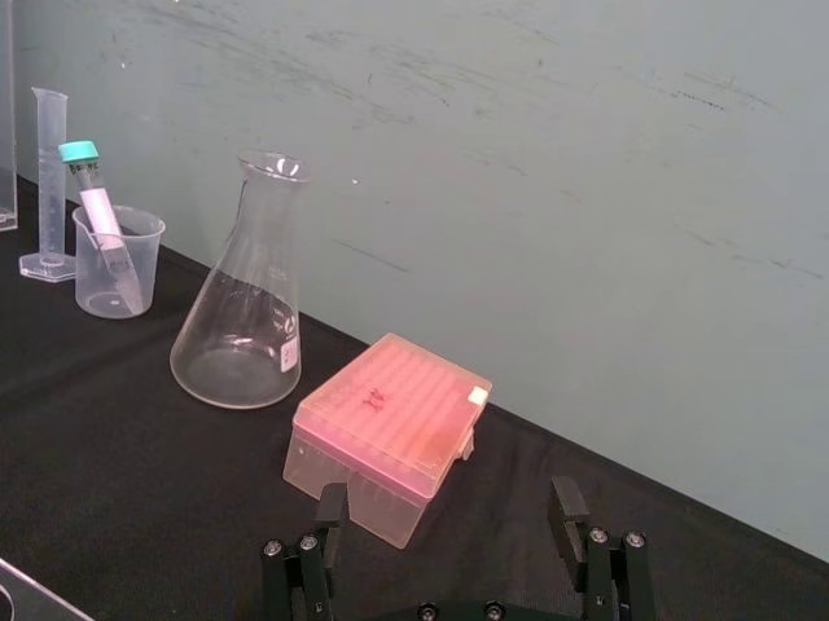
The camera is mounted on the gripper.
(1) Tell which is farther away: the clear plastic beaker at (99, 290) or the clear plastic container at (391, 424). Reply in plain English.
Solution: The clear plastic beaker is further.
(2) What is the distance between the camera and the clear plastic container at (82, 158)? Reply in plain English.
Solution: Approximately 0.336 metres.
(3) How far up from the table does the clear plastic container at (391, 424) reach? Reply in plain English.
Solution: It's 0.057 metres tall.
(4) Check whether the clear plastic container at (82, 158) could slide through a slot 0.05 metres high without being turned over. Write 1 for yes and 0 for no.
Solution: 0
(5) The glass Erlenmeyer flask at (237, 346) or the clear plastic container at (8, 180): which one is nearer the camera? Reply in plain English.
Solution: The glass Erlenmeyer flask is in front.
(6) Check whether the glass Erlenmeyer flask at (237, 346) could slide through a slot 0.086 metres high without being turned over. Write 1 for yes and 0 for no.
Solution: 0
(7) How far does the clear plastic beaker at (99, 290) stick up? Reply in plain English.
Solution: It stands 0.067 metres high.
